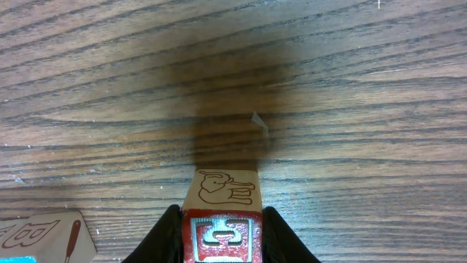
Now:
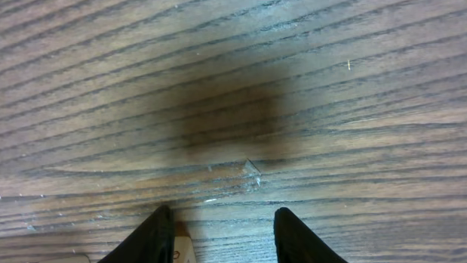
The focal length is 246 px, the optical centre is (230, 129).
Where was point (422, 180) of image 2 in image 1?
[445, 141]
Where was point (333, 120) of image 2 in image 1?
[354, 70]
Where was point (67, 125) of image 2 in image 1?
[53, 67]
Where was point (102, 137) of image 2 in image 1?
[93, 82]
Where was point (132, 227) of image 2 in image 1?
[126, 183]
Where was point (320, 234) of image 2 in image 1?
[327, 197]
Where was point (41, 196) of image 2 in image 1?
[29, 146]
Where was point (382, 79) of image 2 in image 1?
[417, 22]
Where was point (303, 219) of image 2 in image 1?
[311, 181]
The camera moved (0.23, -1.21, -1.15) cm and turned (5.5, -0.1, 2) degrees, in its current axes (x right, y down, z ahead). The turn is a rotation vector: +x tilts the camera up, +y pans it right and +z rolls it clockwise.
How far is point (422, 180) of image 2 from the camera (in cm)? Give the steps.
In image 1: (445, 141)
Lens distortion: small
With the camera's turn undone = (445, 141) rotated by (-5.5, 0.1, -2) degrees = (448, 157)
Parallax in x = 448 − 422 = 26 px
Pixels from centre = 448 − 230 = 218 px
Depth = (focal length × move right − pixels from centre × move ahead) / parallax = (246 × 0.23 − 218 × (-1.15)) / 26 = (56.58 − (-250.7)) / 26 = 307.28 / 26 = 11.8 cm
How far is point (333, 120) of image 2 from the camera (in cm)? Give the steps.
In image 1: (354, 70)
Lens distortion: small
With the camera's turn undone = (354, 70) rotated by (-5.5, 0.1, -2) degrees = (351, 90)
Parallax in y = 90 − 120 = -30 px
Pixels from centre = 90 − 129 = -39 px
Depth = (focal length × move down − pixels from centre × move ahead) / parallax = (246 × (-1.21) − (-39) × (-1.15)) / (-30) = (-297.66 − 44.85) / (-30) = -342.51 / (-30) = 11.4 cm
